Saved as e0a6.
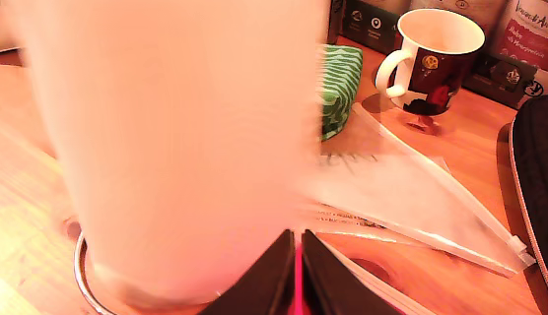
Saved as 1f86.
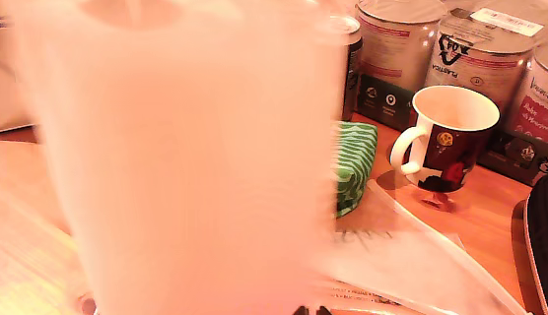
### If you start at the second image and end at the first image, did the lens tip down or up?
down

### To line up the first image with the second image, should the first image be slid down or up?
down

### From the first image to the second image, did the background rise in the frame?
no

